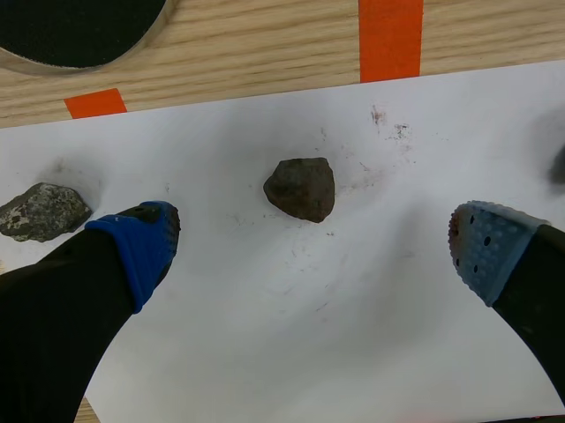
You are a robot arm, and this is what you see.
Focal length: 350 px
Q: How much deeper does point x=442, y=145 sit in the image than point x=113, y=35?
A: Roughly 2.2 centimetres.
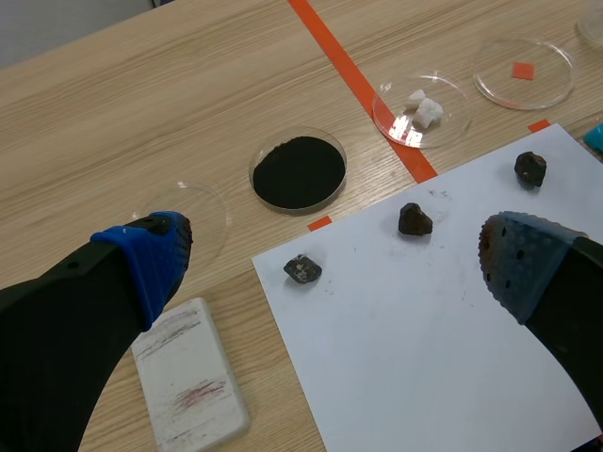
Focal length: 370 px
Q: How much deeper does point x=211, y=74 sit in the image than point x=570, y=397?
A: Roughly 17.6 centimetres.
